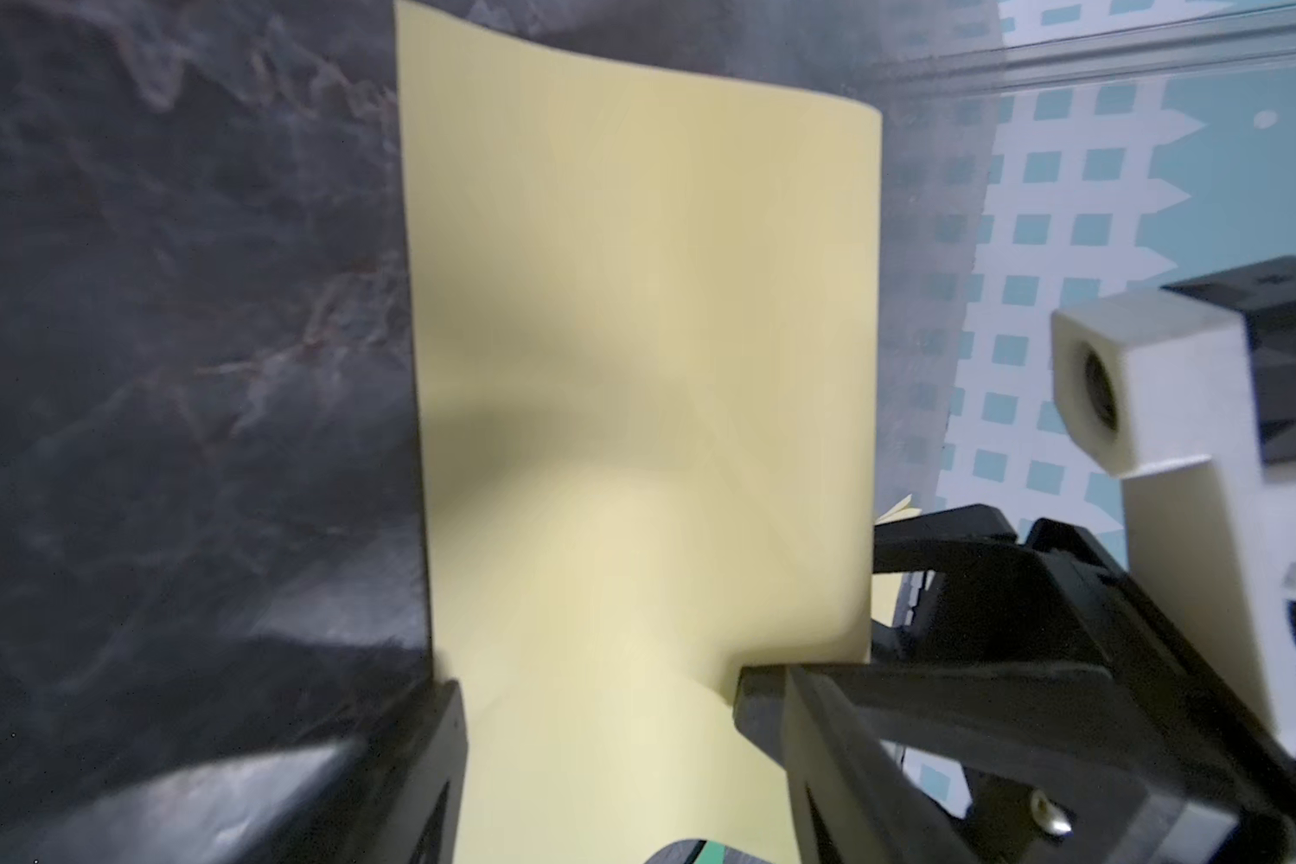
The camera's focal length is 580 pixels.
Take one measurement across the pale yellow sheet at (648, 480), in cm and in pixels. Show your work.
Physical size ≈ 17.8 cm
Edge pixels: (638, 68), (657, 848)
Apparent size = √((657 − 638)² + (848 − 68)²) = 780 px
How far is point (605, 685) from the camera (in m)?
0.13
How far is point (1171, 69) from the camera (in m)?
0.54
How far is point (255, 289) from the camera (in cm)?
6.4
